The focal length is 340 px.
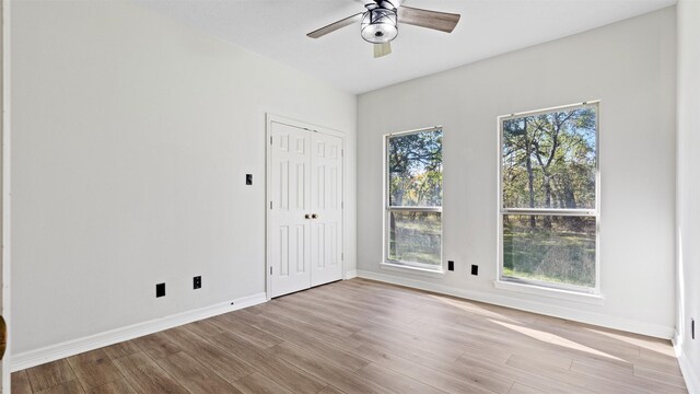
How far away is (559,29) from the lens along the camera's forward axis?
3051mm

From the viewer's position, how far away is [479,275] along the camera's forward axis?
12.3 ft

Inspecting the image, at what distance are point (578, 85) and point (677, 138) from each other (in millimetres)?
884

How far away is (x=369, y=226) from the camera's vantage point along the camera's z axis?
189 inches

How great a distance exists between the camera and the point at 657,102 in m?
2.76

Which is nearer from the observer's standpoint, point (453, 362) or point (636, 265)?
point (453, 362)

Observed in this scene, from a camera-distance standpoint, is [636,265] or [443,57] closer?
[636,265]

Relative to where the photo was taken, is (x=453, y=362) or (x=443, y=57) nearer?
(x=453, y=362)

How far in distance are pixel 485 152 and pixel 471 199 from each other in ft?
1.77

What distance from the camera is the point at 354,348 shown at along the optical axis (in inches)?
99.2

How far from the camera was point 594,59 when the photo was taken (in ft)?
10.0

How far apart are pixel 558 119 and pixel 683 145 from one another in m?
1.04

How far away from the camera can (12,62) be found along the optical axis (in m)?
2.23

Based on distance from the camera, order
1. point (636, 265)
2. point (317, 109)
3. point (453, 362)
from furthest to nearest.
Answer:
1. point (317, 109)
2. point (636, 265)
3. point (453, 362)

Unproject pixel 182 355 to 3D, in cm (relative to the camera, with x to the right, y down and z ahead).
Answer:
(-121, 114, 242)

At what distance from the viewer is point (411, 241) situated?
175 inches

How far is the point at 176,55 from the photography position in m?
3.01

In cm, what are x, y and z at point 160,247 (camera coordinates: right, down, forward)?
(-163, 44, 289)

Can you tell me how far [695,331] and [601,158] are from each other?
156 cm

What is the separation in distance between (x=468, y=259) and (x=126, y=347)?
131 inches

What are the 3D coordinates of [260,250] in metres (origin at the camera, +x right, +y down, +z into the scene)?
(-0.98, 0.58, 3.70)

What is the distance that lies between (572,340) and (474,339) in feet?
2.54

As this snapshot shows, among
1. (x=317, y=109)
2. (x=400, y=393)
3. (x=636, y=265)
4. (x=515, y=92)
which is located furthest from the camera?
(x=317, y=109)
